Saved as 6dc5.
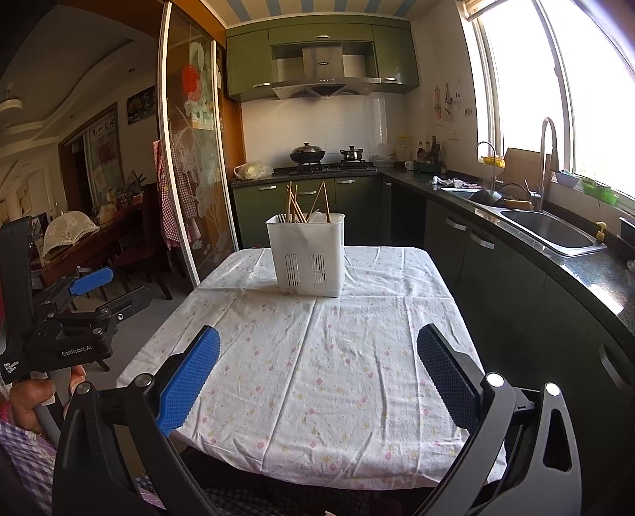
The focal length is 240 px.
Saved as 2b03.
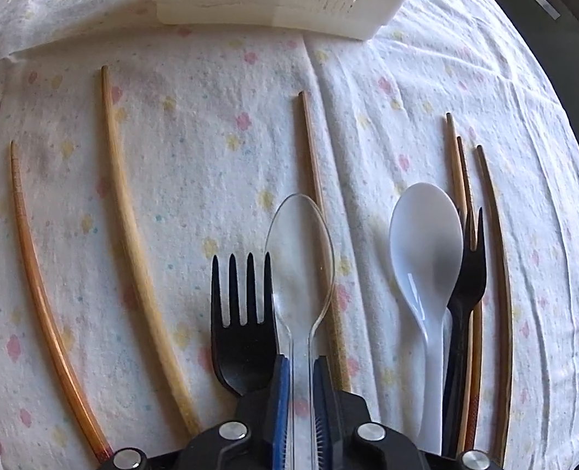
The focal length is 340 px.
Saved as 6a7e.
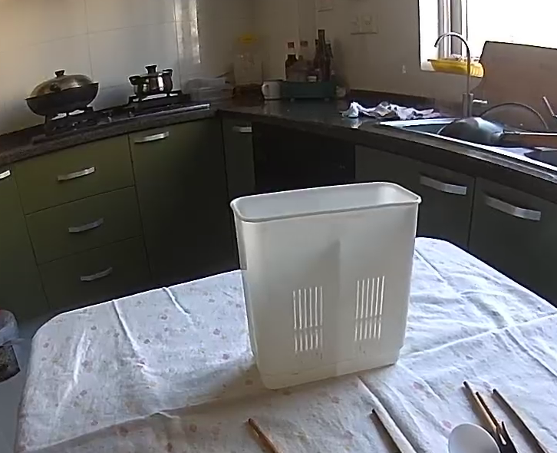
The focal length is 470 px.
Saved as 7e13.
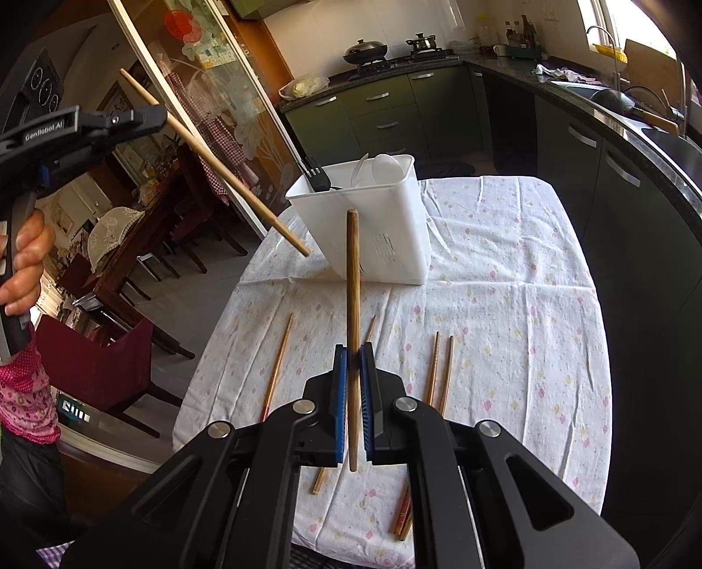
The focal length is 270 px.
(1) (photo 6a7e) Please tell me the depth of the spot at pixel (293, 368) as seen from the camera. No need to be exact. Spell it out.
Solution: Thirty-nine centimetres.
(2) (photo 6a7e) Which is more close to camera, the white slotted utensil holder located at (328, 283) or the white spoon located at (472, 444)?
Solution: The white spoon.
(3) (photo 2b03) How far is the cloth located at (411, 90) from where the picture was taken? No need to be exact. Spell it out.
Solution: Eighteen centimetres.
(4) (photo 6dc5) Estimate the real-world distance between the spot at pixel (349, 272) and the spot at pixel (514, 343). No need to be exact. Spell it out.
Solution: Fifty-four centimetres.
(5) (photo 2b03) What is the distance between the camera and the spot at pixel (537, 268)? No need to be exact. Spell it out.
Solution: Eighteen centimetres.
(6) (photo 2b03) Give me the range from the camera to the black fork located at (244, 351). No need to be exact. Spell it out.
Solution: Twelve centimetres.
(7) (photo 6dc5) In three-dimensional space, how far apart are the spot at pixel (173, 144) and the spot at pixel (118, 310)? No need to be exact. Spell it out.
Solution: One hundred thirty-four centimetres.
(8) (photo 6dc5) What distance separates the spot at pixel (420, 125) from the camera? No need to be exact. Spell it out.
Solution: One hundred ninety-two centimetres.
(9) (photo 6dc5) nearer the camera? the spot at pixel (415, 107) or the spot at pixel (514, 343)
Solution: The spot at pixel (514, 343).
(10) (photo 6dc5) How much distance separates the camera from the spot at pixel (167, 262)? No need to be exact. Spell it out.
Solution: Two hundred twenty-six centimetres.
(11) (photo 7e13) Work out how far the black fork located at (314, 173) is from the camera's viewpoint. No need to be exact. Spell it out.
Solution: Thirty-two centimetres.
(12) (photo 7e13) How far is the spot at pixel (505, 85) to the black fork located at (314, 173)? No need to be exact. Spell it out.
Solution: One hundred thirteen centimetres.
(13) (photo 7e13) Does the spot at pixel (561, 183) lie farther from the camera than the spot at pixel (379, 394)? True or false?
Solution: True.
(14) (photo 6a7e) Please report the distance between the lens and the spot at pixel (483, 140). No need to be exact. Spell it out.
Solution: One hundred ten centimetres.
